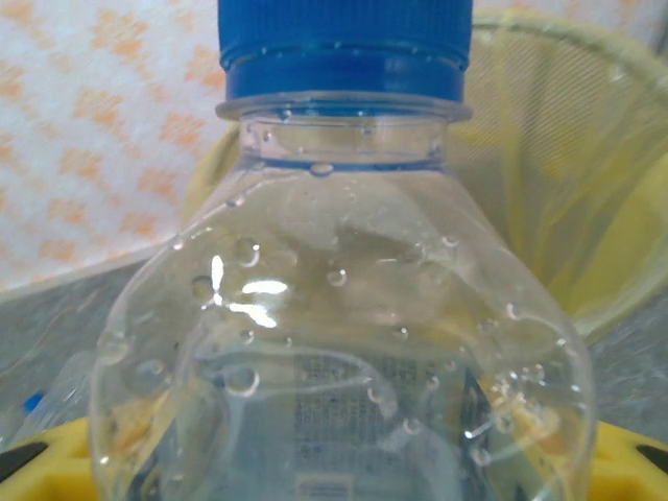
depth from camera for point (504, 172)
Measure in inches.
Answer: 14.2 in.
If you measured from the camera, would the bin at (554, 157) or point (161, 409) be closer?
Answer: Point (161, 409).
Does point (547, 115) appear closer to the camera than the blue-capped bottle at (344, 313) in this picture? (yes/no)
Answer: No.
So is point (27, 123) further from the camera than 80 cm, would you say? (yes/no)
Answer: No.
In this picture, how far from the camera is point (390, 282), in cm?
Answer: 9.2 cm.
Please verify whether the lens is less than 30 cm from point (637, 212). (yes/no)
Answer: Yes.
